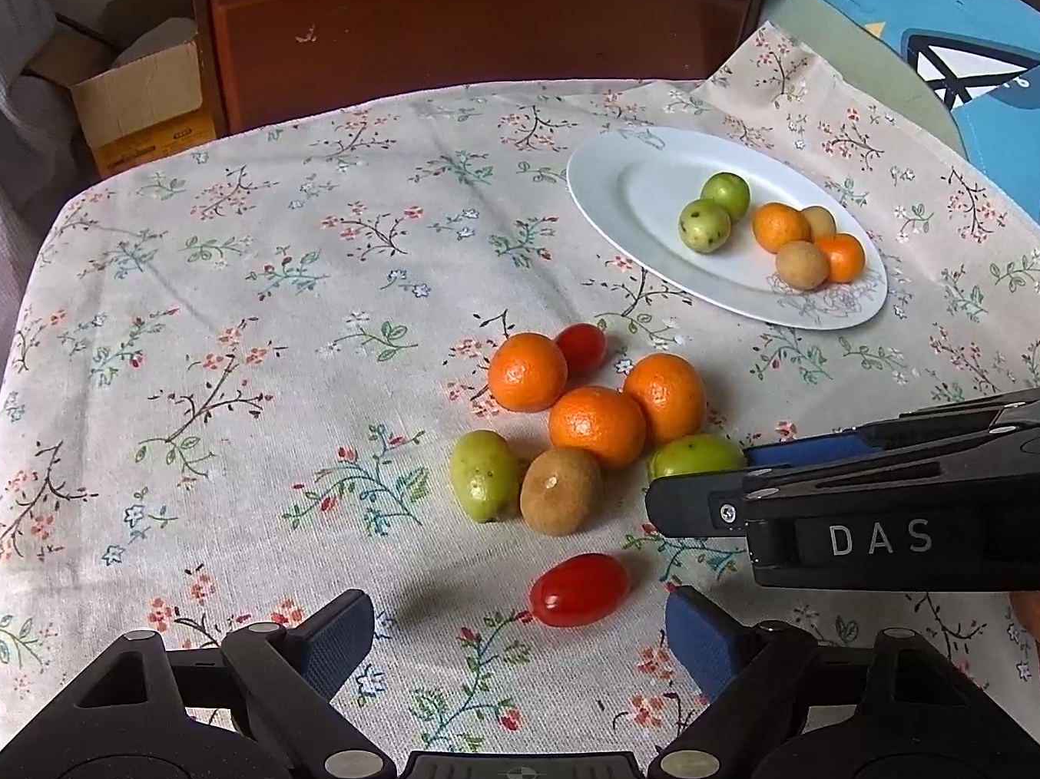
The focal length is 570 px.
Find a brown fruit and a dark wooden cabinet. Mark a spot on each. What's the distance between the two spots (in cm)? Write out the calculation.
Brown fruit: pixel (561, 489), depth ~ 17.6 cm
Dark wooden cabinet: pixel (476, 13), depth ~ 32.0 cm
Offset across the image ~ 33.4 cm
Depth offset = 32.0 - 17.6 = 14.4 cm
Distance = sqrt(offset across the image**2 + depth offset**2) = sqrt(33.4**2 + 14.4**2) = 36.4 cm
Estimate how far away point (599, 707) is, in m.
0.159
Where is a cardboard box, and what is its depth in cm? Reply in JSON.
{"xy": [137, 107], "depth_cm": 35.0}
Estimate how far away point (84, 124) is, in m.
0.330
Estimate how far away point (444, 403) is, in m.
0.220
